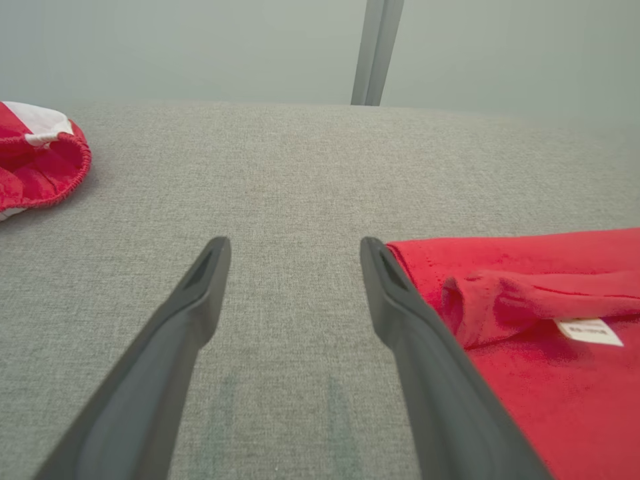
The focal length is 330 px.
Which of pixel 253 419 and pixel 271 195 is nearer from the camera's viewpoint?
pixel 253 419

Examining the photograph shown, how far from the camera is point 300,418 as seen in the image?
14.4 centimetres

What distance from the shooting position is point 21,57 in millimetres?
544

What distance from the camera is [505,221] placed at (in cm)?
24.5

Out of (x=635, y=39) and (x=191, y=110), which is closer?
(x=191, y=110)

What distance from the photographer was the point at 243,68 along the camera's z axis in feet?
2.047

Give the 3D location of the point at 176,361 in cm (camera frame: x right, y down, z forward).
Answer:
(-3.0, 2.5, 6.5)

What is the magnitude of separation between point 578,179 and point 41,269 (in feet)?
1.369

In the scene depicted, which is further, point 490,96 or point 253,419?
point 490,96

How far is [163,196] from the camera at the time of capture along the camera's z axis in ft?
0.738

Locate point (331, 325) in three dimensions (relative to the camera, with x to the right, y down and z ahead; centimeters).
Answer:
(0.6, 4.4, 17.3)

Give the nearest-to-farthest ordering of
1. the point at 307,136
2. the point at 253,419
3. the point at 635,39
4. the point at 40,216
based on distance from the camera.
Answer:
the point at 253,419 → the point at 40,216 → the point at 307,136 → the point at 635,39

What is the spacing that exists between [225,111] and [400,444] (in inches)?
13.21

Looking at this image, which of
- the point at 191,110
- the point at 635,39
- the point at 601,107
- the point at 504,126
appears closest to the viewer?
the point at 191,110

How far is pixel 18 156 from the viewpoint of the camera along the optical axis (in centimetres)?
20.2

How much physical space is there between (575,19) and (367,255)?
2.775 feet

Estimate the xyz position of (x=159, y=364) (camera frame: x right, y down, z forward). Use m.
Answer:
(-0.032, 0.025, 0.062)

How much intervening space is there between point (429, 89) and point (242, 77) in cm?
40.2

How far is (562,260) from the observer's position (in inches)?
8.37

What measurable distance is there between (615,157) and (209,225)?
0.412 metres

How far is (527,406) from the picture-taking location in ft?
0.523

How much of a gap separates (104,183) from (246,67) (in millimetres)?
497

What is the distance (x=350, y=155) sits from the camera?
0.953 ft
